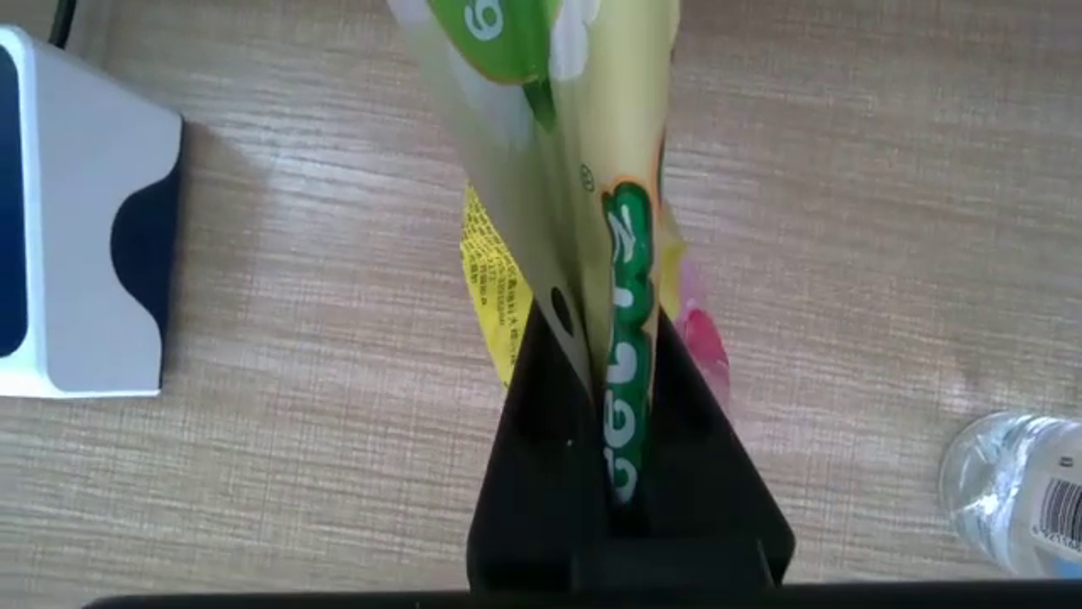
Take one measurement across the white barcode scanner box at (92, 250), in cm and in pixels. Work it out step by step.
True size ≈ 10.2 cm
Edges: (92, 68), (92, 396)
Size in pixels = 396 − 68 = 328 px
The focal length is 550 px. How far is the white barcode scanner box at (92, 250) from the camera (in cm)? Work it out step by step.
Distance from the camera = focal length × true size / size in pixels = 550 × 10.2 / 328 = 17.1 cm
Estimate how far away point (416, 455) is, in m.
0.21
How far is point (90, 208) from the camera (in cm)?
17.1
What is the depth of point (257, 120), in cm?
21.4
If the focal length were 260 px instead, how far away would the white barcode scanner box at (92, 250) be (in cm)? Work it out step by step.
Distance from the camera = focal length × true size / size in pixels = 260 × 10.2 / 328 = 8.1 cm
